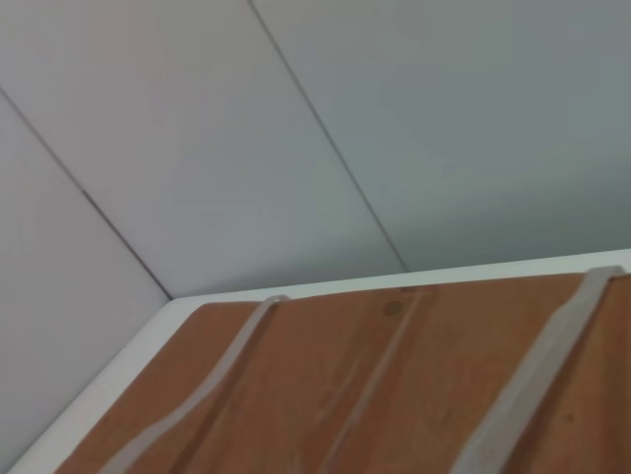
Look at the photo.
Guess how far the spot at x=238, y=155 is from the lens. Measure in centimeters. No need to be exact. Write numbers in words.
seventy-three centimetres
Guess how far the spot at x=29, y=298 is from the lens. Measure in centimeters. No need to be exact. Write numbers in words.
ninety centimetres
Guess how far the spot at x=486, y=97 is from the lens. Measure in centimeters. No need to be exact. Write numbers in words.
fifty-four centimetres
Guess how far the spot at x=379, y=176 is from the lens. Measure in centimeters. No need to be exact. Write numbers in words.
sixty-six centimetres
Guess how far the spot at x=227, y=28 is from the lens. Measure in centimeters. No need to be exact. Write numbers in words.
sixty-three centimetres
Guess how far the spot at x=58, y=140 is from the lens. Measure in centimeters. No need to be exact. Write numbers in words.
ninety-one centimetres
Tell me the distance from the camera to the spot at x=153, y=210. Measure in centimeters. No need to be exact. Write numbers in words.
ninety-one centimetres
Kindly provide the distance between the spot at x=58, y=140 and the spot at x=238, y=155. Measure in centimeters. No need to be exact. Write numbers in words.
thirty-five centimetres
